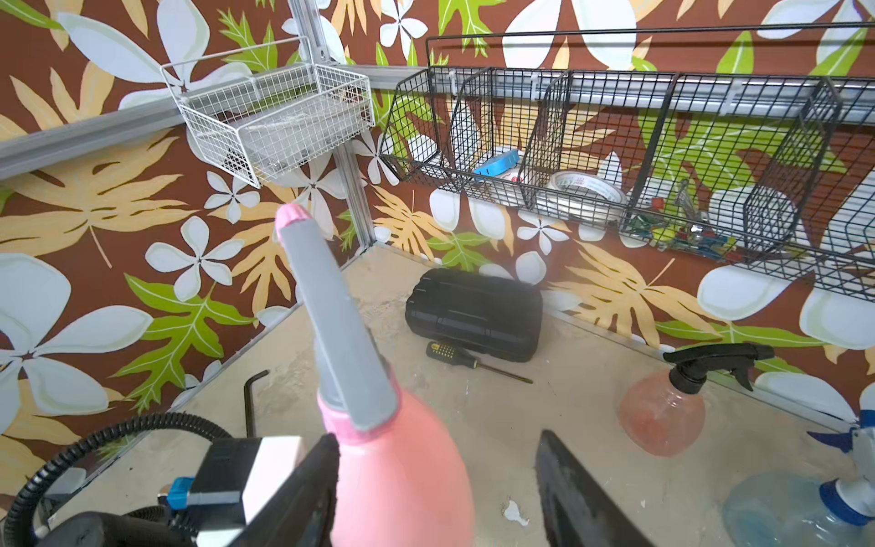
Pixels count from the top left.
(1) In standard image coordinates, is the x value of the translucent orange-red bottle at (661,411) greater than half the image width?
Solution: Yes.
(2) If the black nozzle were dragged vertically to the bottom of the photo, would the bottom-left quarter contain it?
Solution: No.
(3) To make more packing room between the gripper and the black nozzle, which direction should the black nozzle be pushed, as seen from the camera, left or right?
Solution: Right.
